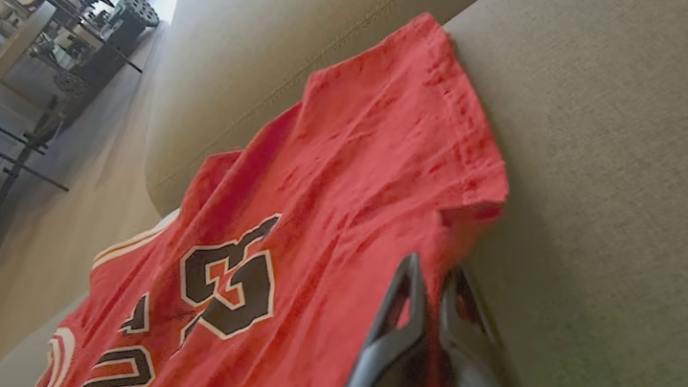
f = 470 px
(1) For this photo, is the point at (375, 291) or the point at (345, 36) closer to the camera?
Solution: The point at (375, 291).
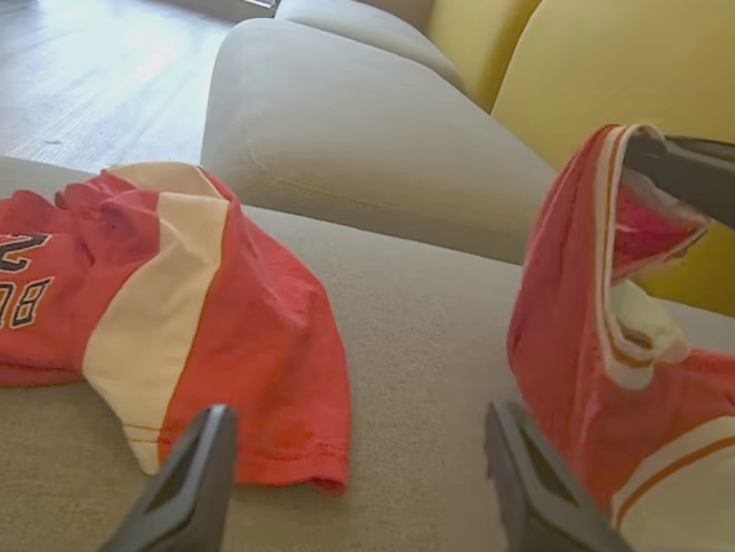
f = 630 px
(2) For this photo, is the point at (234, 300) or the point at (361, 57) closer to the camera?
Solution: The point at (234, 300).
